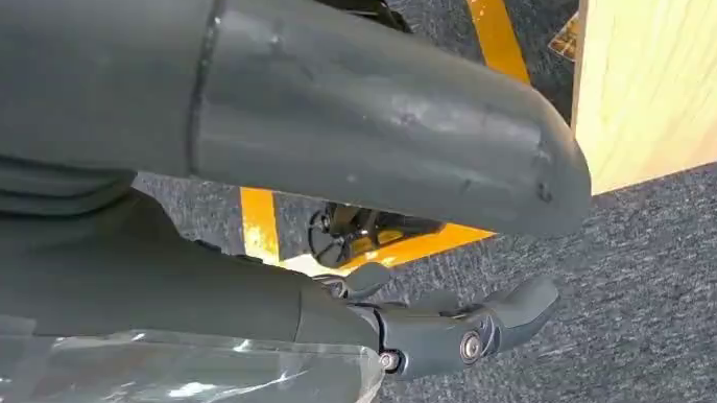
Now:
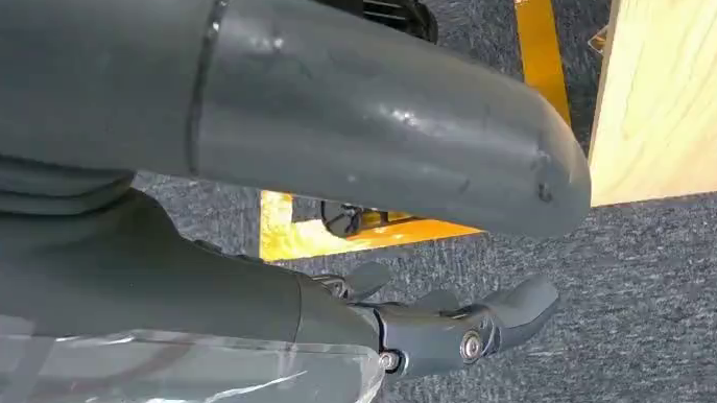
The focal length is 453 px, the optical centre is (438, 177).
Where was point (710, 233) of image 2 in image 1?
[693, 208]
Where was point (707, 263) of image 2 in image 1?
[695, 238]
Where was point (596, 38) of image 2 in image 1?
[555, 40]
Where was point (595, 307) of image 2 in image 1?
[596, 297]
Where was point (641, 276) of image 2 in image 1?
[635, 259]
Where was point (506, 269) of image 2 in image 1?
[504, 274]
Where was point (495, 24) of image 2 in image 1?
[456, 40]
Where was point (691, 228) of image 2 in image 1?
[674, 206]
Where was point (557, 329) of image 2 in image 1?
[563, 325]
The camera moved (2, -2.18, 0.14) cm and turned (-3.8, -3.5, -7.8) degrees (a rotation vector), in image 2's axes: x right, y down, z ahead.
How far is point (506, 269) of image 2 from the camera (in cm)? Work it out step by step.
Same point in image 1: (504, 274)
Lens distortion: small
Without the rotation = (504, 274) rotated by (3.8, 3.5, 7.8) degrees = (520, 254)
Shift in y = 254 - 269 = -15 px
Pixels from centre = 254 - 177 = 77 px
Depth = (focal length * move down - pixels from centre * move ahead) / shift = (453 * (-2.18) - 77 * 0.14) / (-15) = (-987.54 - 10.78) / (-15) = -998.32 / (-15) = 66.6 cm
